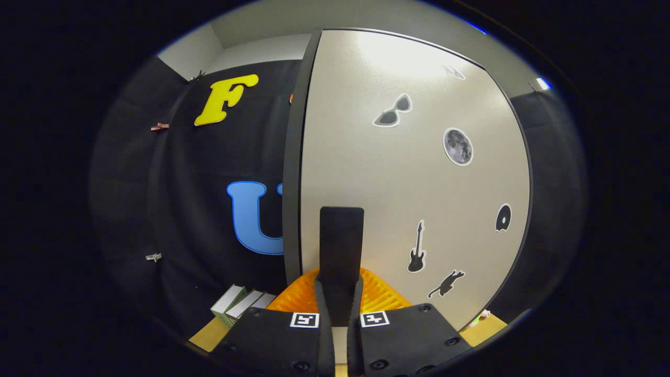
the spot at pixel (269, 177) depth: 554 mm
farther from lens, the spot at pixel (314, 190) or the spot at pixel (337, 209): the spot at pixel (314, 190)
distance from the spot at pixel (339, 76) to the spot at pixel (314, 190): 152 mm
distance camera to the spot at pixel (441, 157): 151 mm
